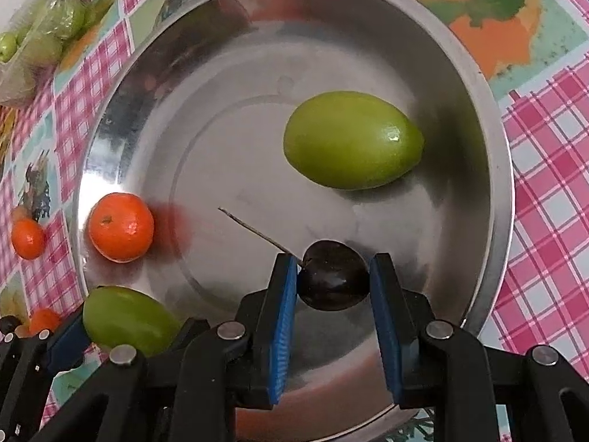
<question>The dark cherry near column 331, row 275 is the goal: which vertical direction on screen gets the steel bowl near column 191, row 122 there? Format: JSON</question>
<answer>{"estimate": "down"}</answer>
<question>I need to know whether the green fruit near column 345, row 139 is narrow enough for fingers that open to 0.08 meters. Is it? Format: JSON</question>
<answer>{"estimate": true}</answer>
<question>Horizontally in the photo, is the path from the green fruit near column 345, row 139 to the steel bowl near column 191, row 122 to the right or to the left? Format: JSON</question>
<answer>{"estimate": "left"}</answer>
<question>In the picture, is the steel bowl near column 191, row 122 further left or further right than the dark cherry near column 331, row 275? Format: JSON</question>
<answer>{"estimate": "left"}</answer>
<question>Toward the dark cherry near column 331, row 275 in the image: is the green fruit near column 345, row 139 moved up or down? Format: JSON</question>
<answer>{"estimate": "down"}</answer>
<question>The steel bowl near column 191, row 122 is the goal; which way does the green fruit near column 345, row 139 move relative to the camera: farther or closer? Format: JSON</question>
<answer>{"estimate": "farther"}</answer>
